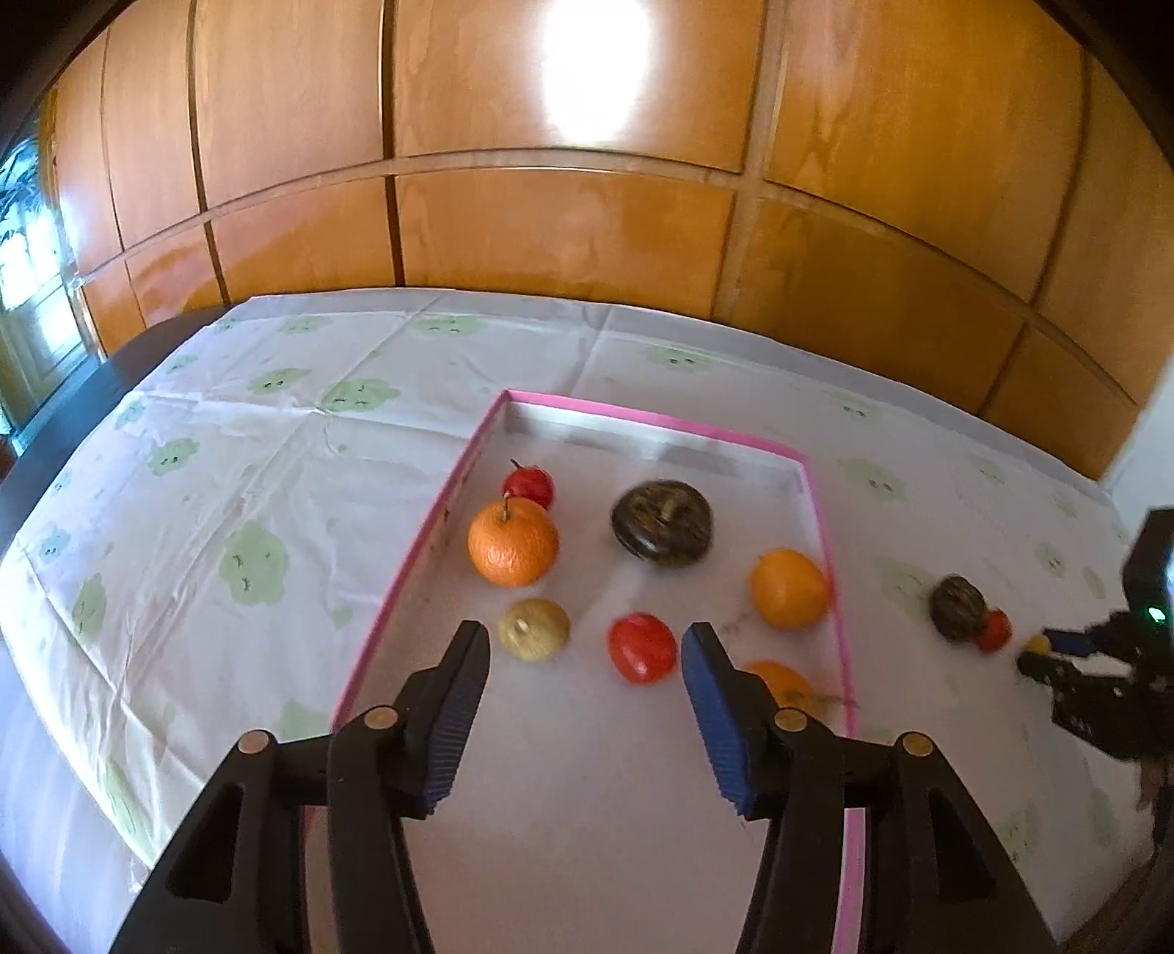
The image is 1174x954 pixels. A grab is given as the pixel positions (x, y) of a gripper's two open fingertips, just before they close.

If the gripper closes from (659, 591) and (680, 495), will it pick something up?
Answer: Yes

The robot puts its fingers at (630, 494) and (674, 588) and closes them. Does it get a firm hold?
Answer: Yes

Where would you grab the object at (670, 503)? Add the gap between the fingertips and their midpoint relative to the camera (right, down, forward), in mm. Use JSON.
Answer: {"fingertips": [[591, 515], [726, 556]], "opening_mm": 72, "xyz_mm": [38, 12, 223]}

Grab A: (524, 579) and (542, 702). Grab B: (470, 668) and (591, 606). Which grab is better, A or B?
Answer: B

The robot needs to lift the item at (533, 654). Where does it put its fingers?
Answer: [[487, 649], [581, 630]]

